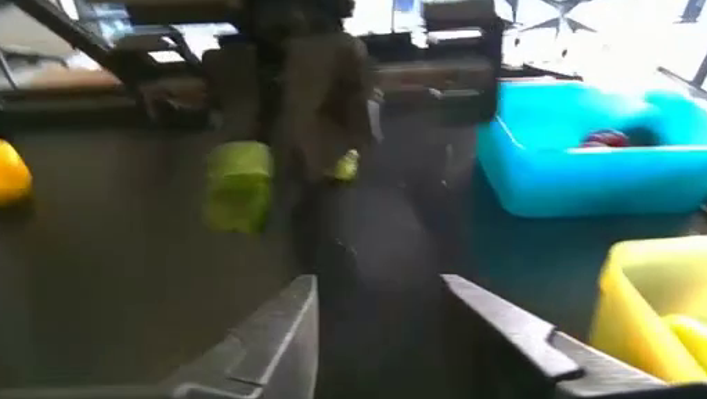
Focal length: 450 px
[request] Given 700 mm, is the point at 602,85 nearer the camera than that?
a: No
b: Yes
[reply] b
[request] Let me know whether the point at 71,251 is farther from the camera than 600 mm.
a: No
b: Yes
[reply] a
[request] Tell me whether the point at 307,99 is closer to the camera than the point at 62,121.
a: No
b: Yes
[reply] b
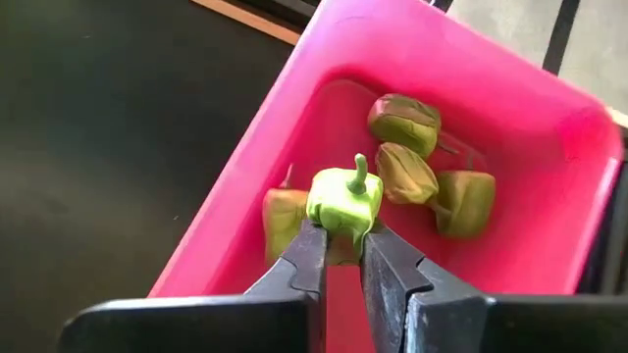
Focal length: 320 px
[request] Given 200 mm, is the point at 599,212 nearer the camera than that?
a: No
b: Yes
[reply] b
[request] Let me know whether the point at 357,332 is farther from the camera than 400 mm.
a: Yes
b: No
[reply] b
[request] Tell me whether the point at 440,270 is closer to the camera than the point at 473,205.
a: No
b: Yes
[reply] b
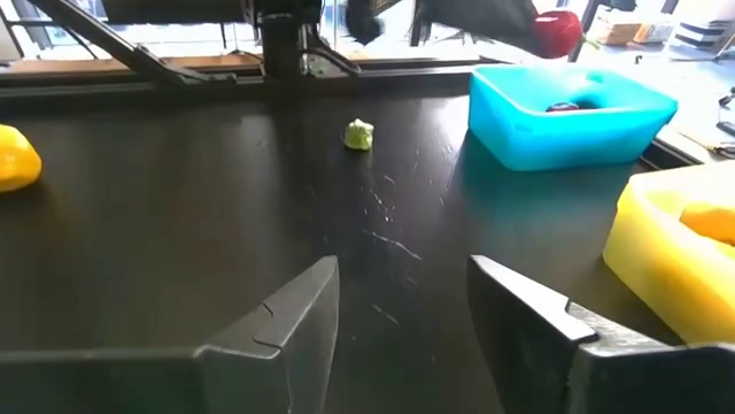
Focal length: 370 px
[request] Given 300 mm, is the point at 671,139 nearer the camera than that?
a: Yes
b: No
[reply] b
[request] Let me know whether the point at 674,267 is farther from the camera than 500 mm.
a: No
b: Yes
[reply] a
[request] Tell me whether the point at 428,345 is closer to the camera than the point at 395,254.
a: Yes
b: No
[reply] a
